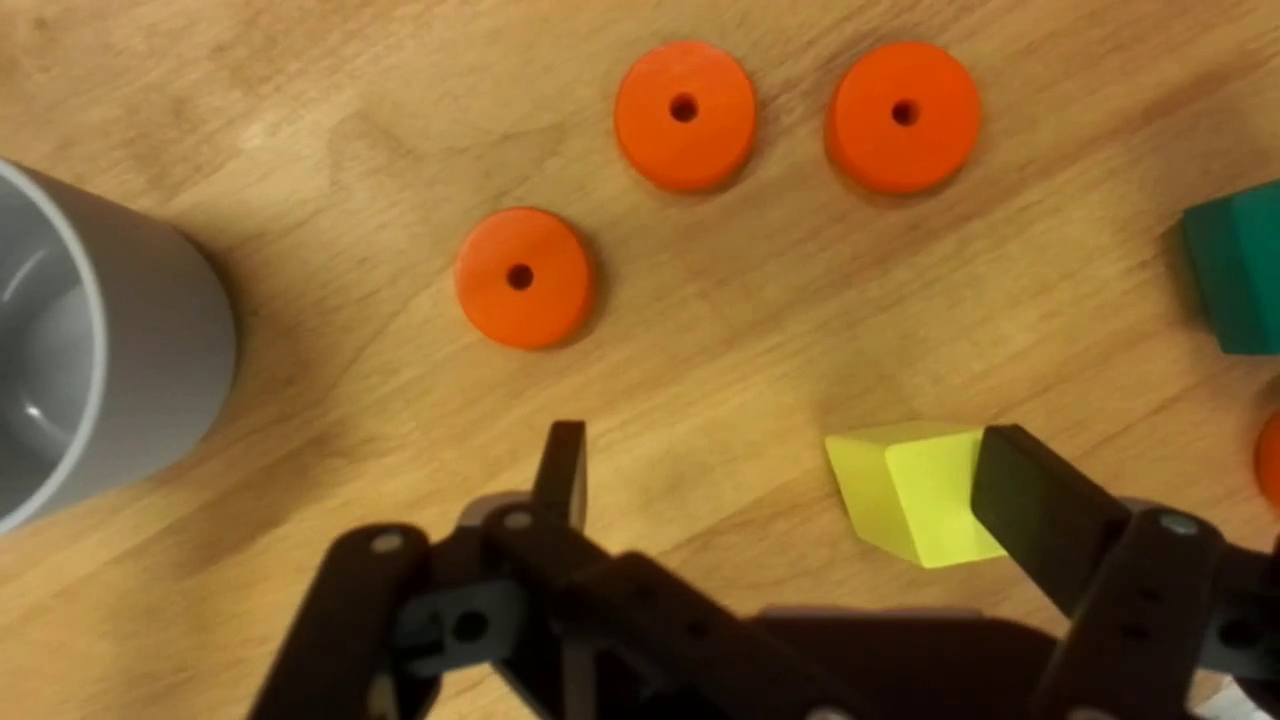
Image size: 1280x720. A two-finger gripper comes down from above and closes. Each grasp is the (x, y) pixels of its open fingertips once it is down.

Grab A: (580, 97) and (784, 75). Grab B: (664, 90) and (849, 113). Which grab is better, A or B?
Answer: A

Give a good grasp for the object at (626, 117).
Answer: [[578, 127], [794, 121]]

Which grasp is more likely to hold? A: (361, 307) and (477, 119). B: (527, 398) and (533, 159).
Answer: B

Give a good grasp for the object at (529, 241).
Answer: [[492, 382], [568, 180]]

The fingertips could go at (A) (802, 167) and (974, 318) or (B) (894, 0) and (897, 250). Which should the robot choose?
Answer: B

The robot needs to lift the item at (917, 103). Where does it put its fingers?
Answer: [[816, 46], [980, 206]]

